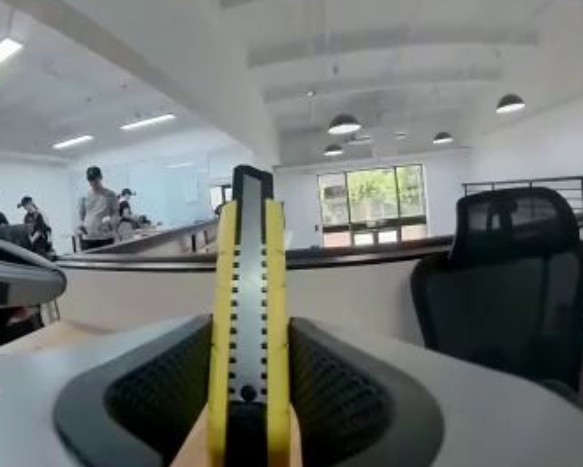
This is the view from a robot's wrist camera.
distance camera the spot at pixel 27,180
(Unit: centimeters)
440.0 cm
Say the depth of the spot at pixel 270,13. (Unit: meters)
2.923 m
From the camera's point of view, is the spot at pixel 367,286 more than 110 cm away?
no
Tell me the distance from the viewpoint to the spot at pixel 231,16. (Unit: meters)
2.858 m
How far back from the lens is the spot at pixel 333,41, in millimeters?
3785 mm
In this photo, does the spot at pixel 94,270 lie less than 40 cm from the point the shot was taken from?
no
